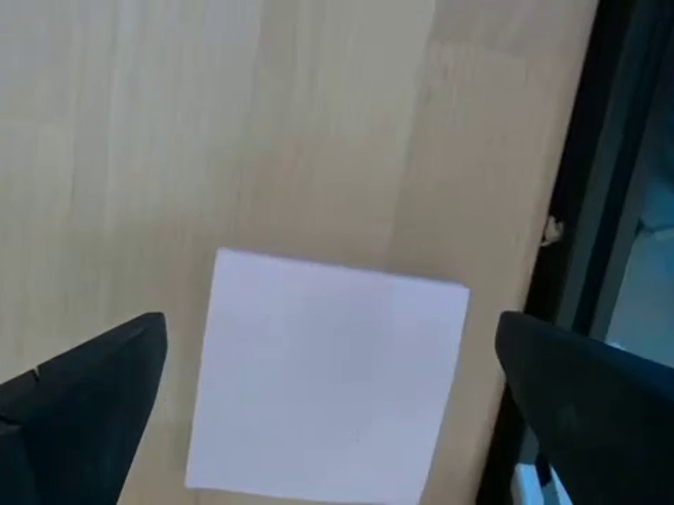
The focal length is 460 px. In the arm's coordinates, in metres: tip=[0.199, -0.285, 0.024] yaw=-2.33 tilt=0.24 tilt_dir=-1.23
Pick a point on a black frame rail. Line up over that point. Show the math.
Black frame rail: pixel (619, 211)
Spot straight below the gripper: (311, 310)
Gap right in the image: about 0.096 m
Gap up in the image: about 0.029 m
Image right, in the arm's axes = (cos(yaw), sin(yaw)) = (cos(-2.33), sin(-2.33)) = (-0.688, -0.725)
Image up, in the arm's axes = (-sin(yaw), cos(yaw)) = (0.725, -0.688)
Move = gap right * image right + gap up * image up = 0.096 * (-0.688, -0.725) + 0.029 * (0.725, -0.688) = (-0.045, -0.090) m
New position = tip + move = (0.199, -0.285) + (-0.045, -0.090) = (0.154, -0.375) m
Length of the move = sqrt((-0.045)^2 + (-0.090)^2) = 0.101 m
Lined up before the move (within 0.02 m)? 0.101 >= 0.02, so no
